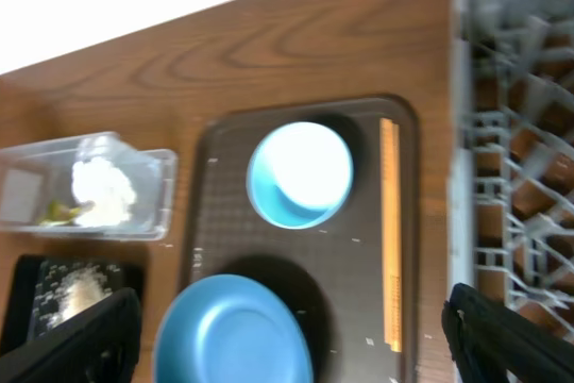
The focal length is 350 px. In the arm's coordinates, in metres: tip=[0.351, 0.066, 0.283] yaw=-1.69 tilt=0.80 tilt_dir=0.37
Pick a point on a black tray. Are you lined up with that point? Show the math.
Black tray: at (317, 264)
Going straight down, the gripper lands at: (412, 291)
Error right in the picture ≈ -0.102 m
Error up in the picture ≈ 0.028 m
Picture right, in the arm's axes = (cos(yaw), sin(yaw)) = (cos(-1.69), sin(-1.69)) = (-0.119, -0.993)
Picture up, in the arm's axes = (-sin(yaw), cos(yaw)) = (0.993, -0.119)
Move = error right × picture right + error up × picture up = -0.102 × (-0.119, -0.993) + 0.028 × (0.993, -0.119) = (0.040, 0.098) m
Target = tip + move = (0.351, 0.066) + (0.040, 0.098) = (0.391, 0.164) m
Length of the move = √(0.040² + 0.098²) = 0.106 m
Lined up (within 0.02 m)? 0.106 ≥ 0.02, so no
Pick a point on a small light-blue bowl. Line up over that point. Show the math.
Small light-blue bowl: at (230, 340)
Going straight down, the gripper lands at: (412, 291)
Error right in the picture ≈ -0.218 m
Error up in the picture ≈ -0.062 m
Picture right, in the arm's axes = (cos(yaw), sin(yaw)) = (cos(-1.69), sin(-1.69)) = (-0.119, -0.993)
Picture up, in the arm's axes = (-sin(yaw), cos(yaw)) = (0.993, -0.119)
Move = error right × picture right + error up × picture up = -0.218 × (-0.119, -0.993) + (-0.062) × (0.993, -0.119) = (-0.036, 0.224) m
Target = tip + move = (0.351, 0.066) + (-0.036, 0.224) = (0.315, 0.290) m
Length of the move = √((-0.036)² + 0.224²) = 0.227 m
Lined up to begin with (within 0.02 m)? 0.227 ≥ 0.02, so no
